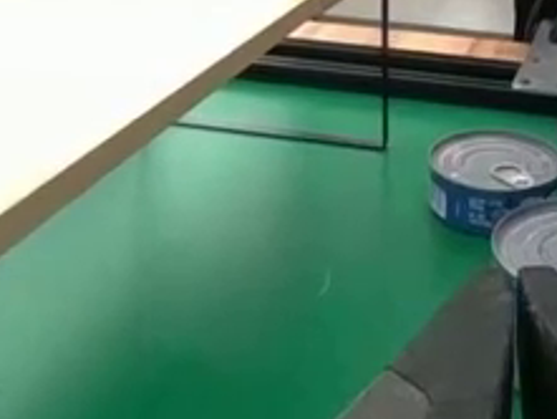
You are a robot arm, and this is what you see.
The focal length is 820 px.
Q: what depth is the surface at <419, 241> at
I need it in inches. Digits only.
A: 19.1
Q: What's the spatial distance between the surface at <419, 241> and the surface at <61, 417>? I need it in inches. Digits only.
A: 8.4
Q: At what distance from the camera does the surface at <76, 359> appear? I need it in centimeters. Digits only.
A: 42.1
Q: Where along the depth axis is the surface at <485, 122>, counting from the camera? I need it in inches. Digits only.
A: 24.5
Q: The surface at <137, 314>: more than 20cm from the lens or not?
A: Yes
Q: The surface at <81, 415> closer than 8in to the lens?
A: No
